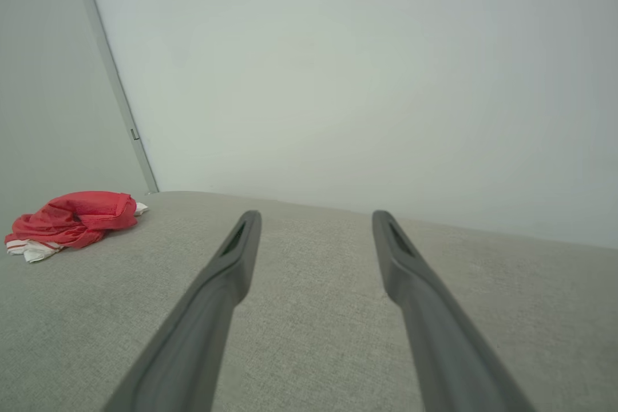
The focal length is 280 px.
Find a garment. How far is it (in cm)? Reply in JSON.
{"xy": [71, 224], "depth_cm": 42.2}
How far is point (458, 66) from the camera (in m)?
0.476
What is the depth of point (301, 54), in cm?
58.7
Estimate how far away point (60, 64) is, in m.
0.715
